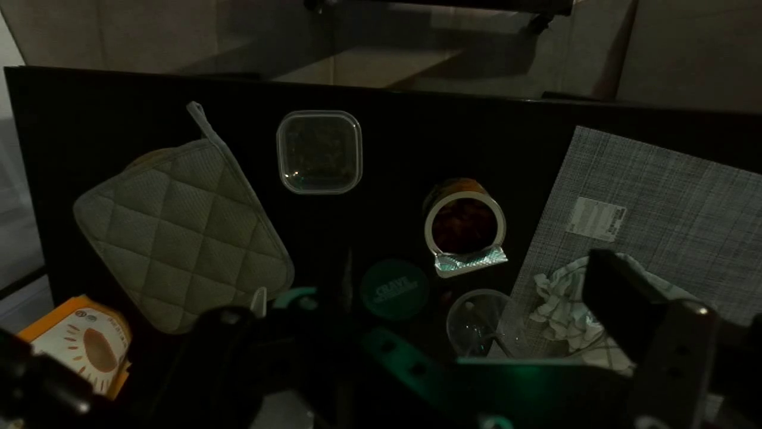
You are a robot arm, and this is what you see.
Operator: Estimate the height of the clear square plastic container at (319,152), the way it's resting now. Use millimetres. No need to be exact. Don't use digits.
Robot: twenty-seven millimetres
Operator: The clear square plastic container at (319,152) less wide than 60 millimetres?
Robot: nope
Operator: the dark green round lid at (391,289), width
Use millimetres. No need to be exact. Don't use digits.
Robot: eighty-six millimetres
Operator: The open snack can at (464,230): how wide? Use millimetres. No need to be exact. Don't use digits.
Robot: eighty-five millimetres
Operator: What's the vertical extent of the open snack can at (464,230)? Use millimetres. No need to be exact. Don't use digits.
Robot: seventy-seven millimetres
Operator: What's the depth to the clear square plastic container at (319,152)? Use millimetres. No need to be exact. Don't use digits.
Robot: four hundred ninety-one millimetres
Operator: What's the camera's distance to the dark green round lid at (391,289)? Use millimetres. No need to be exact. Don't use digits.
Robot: five hundred fifty-three millimetres
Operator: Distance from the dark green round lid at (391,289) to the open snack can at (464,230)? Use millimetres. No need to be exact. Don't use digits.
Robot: one hundred thirty-three millimetres
